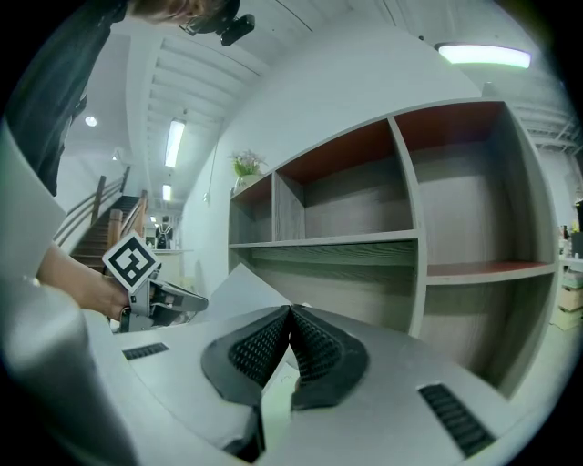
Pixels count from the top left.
- Which of these is closer to the viewer: point (255, 175) or point (365, 317)? Tell me briefly.
- The nearer one is point (365, 317).
- Which of these is closer to the viewer: point (279, 206) or point (259, 231)? Tell me briefly.
- The nearer one is point (279, 206).
- Which of these is closer to the viewer: point (226, 207) or point (329, 259)? Tell me briefly.
- The nearer one is point (329, 259).
- How far from the camera would you say point (311, 120) is, in centimetres? Roughly is fine. Tell me briefly.
- Around 46 centimetres.
